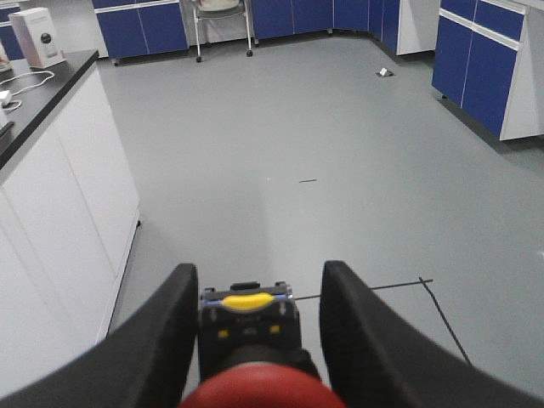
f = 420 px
**distance point [119, 391] and point [310, 36]
a) 15 ft
b) 9 ft**
a)

**Determine whether point [310, 36] or point [119, 391] is closer to the camera.
a) point [310, 36]
b) point [119, 391]**
b)

**What's the camera depth reading for point [226, 92]?
a) 6 ft
b) 18 ft
c) 32 ft
d) 11 ft**
d)

**Point [264, 313] or point [204, 98], which one's closer?
a) point [264, 313]
b) point [204, 98]**
a)

**Depth comparison between point [375, 67] and point [327, 284]: which is farther?
a) point [327, 284]
b) point [375, 67]**
b)

